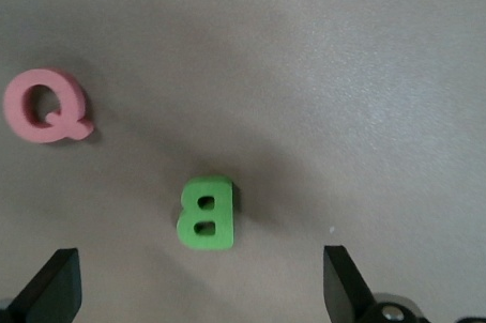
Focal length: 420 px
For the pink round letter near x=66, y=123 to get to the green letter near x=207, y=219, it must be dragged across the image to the right.
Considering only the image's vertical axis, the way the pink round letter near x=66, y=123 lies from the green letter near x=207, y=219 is up.
